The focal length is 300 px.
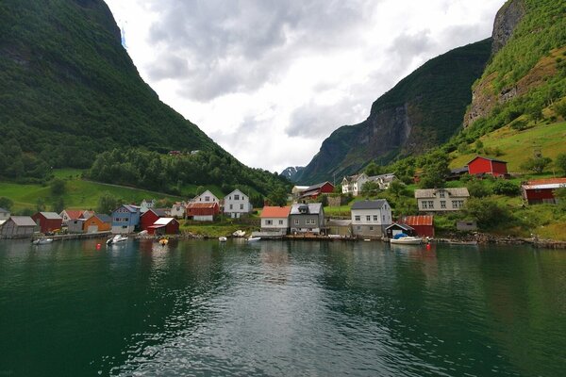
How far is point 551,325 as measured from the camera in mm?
20594

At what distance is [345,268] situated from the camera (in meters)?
42.0

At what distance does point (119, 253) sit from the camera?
59.8m

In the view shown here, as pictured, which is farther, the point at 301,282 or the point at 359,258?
the point at 359,258

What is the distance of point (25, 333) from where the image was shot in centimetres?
2028

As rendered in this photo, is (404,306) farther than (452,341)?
Yes

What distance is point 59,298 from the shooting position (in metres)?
28.2

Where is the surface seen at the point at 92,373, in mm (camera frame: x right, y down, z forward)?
(-9801, 9558, 15320)

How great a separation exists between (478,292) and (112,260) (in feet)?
172

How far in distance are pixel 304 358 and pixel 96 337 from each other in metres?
13.7

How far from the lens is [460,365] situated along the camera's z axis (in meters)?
15.8

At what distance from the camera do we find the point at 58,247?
69812 mm

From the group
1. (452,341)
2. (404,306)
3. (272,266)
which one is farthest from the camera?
(272,266)

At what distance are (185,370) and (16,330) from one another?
14459 millimetres

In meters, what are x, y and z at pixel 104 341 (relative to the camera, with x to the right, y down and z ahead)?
(-11.45, 9.82, 19.03)

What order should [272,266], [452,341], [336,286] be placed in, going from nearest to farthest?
[452,341], [336,286], [272,266]

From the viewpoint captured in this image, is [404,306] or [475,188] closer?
[404,306]

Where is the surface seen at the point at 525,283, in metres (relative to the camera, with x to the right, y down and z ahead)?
(25.98, 10.14, 31.78)

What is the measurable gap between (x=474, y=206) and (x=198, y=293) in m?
64.6

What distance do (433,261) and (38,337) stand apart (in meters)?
47.2

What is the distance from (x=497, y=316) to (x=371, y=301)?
30.9 feet

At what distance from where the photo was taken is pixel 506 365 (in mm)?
15680

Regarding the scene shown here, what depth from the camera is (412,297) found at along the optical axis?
2784 cm
